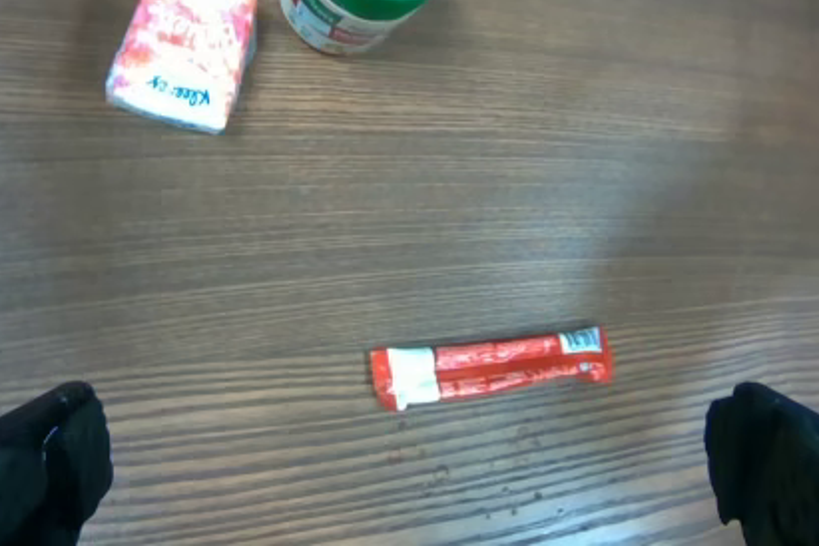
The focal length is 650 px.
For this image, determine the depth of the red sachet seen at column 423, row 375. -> approximately 34.9 centimetres
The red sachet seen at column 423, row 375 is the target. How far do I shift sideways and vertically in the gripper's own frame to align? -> right by 0.4 centimetres; down by 17.2 centimetres
